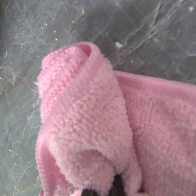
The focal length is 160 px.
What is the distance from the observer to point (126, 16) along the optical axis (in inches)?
3.31

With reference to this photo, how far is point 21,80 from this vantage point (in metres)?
0.148

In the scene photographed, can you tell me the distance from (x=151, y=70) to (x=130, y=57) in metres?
0.014

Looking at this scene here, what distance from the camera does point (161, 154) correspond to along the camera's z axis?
8.7 centimetres

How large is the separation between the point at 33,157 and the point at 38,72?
0.082 metres

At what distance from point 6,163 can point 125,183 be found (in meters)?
0.168

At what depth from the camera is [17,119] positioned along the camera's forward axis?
165 millimetres

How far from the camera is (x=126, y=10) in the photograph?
0.083 metres

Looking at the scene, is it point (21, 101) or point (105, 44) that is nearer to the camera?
point (105, 44)

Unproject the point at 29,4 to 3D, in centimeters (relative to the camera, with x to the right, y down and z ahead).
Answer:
(-5.2, -6.8, 12.2)

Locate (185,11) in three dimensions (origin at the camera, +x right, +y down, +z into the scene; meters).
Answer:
(0.040, -0.036, 0.069)

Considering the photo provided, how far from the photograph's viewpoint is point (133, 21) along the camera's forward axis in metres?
0.083

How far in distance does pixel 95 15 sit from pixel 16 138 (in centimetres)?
14.4

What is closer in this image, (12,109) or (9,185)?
(12,109)

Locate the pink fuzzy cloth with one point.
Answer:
(151, 120)

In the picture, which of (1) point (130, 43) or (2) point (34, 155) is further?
(2) point (34, 155)

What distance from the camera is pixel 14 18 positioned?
5.33 inches

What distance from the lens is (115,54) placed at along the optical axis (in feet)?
0.302
